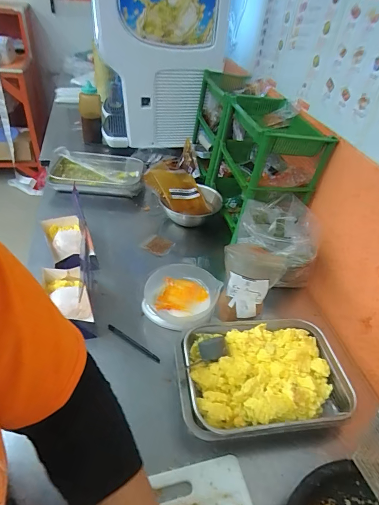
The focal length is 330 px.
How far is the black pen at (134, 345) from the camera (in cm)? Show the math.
Opposite edges: (107, 325), (159, 361)
Physical size parallel to the image plane ≈ 12.9 cm
Size in the image = √((159 - 107)² + (361 - 325)²) = 63 px
Distance = focal length × physical size / size in the image = 330 × 12.9 / 63 = 67.6 cm
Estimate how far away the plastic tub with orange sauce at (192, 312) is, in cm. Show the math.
Opposite edges: (142, 296), (219, 296)
Physical size parallel to the image plane ≈ 16.4 cm
Size in the image = 219 - 142 = 77 px
Distance = focal length × physical size / size in the image = 330 × 16.4 / 77 = 70.3 cm
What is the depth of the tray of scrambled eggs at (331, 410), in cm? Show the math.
Opposite edges: (177, 387), (352, 387)
Physical size parallel to the image plane ≈ 32.4 cm
Size in the image = 352 - 177 = 175 px
Distance = focal length × physical size / size in the image = 330 × 32.4 / 175 = 61.1 cm
